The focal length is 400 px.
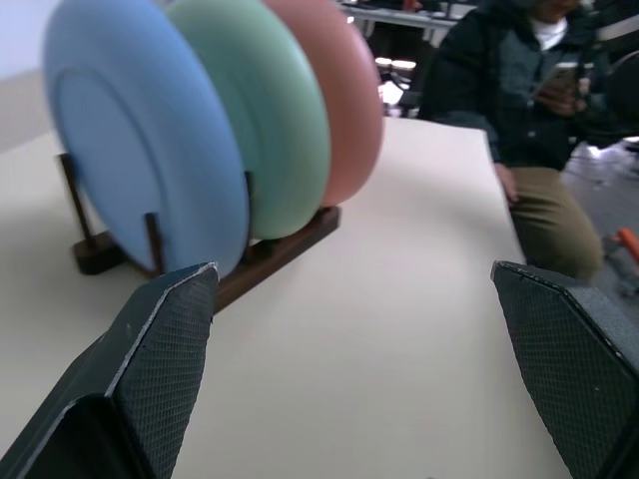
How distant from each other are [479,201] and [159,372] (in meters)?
0.454

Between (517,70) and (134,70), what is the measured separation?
0.972 m

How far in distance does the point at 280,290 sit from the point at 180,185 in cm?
15.1

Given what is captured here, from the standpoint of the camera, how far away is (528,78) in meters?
0.906

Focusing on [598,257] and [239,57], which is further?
[598,257]

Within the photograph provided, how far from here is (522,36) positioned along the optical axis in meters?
0.899

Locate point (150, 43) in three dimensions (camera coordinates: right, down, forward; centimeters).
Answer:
(-7.0, -8.3, 16.2)

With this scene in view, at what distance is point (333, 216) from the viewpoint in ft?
1.187

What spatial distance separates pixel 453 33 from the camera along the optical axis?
93.3 cm

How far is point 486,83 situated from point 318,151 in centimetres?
86.2

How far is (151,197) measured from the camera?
201mm

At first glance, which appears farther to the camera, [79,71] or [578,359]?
[79,71]

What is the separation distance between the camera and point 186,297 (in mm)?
83

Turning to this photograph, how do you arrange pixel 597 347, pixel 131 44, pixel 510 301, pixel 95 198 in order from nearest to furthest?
pixel 597 347 < pixel 510 301 < pixel 131 44 < pixel 95 198

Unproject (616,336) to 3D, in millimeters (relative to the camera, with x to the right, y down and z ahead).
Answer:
(48, 15, 63)

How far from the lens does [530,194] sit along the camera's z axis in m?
0.899

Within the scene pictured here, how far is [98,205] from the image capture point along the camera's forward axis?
257 mm
